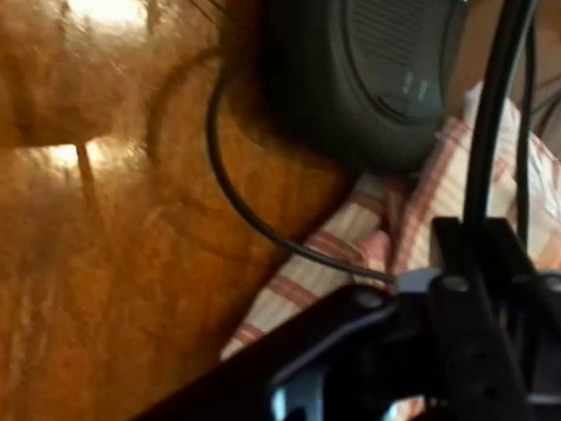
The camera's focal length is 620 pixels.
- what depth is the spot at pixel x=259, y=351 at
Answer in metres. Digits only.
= 0.106
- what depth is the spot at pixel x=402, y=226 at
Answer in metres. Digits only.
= 0.296
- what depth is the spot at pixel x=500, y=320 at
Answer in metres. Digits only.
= 0.131
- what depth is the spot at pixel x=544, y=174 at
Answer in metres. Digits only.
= 0.371
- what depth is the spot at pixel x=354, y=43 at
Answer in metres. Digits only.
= 0.251
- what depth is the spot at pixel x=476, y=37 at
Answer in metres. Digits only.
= 0.373
